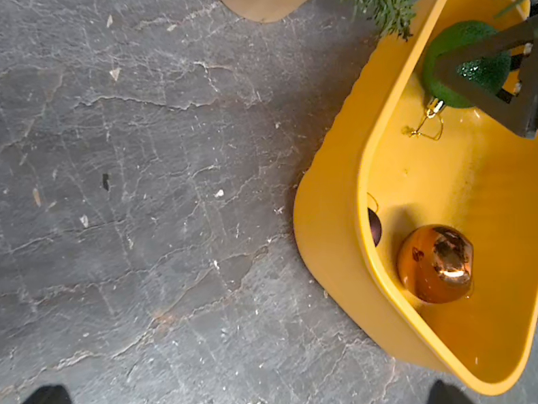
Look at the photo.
> Does a 8.9 cm opening suffice to grasp the copper ornament @ (x=433, y=264) across its width?
yes
> How far does the camera sit from the glittery green ornament @ (x=457, y=39)?
32.2 cm
> How far does the camera sit from the copper ornament @ (x=433, y=264)?
29.8 cm
